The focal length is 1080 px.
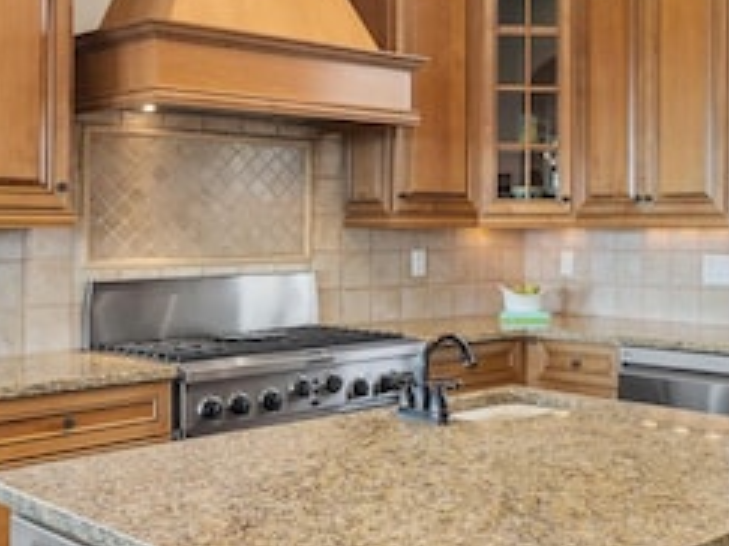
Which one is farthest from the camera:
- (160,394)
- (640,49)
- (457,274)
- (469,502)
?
(457,274)

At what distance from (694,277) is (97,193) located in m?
2.38

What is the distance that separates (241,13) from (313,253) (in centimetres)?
121

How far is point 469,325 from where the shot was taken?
15.4 feet

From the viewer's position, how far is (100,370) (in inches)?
132

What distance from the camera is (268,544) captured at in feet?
4.94

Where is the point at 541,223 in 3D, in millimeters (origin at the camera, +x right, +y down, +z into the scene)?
(760, -212, 4581)

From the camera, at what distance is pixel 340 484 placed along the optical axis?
1832 mm

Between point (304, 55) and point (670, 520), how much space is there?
252 centimetres

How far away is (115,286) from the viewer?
3970 millimetres

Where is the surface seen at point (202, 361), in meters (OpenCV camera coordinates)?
(-0.47, 0.26, 3.46)

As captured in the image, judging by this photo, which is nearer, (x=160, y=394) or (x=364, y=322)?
(x=160, y=394)

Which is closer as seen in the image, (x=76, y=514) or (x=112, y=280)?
(x=76, y=514)

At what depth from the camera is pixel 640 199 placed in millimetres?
4266

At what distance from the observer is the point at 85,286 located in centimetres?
392

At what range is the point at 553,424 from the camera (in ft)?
7.47

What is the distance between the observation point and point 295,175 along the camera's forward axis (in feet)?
14.6

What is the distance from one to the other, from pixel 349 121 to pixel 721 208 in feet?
4.76

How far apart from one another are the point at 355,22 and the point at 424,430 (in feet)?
6.84

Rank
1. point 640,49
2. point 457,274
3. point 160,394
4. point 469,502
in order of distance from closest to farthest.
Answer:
point 469,502, point 160,394, point 640,49, point 457,274

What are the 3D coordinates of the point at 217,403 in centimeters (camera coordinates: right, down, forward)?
(-42, 39, 345)

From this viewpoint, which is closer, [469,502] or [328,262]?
[469,502]

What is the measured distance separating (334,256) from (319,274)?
105 millimetres
